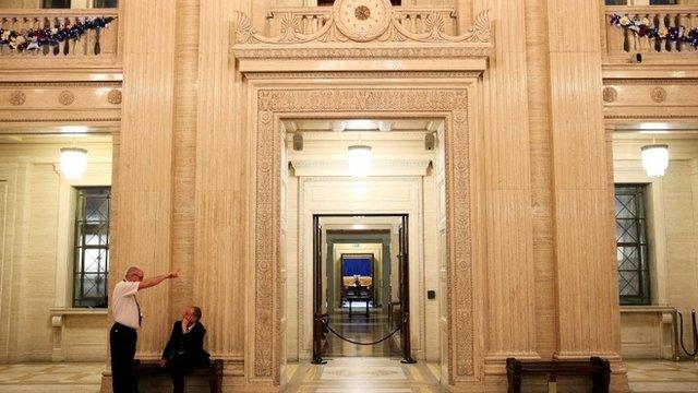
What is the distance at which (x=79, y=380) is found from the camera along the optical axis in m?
8.91

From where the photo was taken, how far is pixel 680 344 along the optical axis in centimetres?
1094

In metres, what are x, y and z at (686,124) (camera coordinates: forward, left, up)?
(8.08, -4.25, 0.90)

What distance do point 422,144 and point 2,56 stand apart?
250 inches

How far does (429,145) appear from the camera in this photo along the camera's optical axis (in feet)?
32.9

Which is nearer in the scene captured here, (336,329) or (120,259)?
(120,259)

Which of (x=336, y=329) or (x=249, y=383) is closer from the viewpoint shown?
(x=249, y=383)

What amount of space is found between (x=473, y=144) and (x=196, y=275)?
3714 millimetres

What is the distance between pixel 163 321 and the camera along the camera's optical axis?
7621mm

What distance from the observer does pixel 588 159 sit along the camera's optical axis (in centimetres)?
778

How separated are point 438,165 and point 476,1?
7.14ft

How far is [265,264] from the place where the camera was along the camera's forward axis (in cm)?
779

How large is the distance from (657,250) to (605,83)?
4.39m

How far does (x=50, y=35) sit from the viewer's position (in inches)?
320

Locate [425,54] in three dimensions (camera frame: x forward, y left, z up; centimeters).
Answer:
(792, -95, 176)

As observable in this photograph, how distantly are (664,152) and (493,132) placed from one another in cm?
301

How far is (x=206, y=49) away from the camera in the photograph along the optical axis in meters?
8.01

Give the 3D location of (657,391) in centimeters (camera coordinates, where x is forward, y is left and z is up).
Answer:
(780, -375, -237)

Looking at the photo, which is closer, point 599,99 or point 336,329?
point 599,99

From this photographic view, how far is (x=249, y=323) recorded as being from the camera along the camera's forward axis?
7.68 metres

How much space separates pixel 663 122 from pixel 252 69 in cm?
515
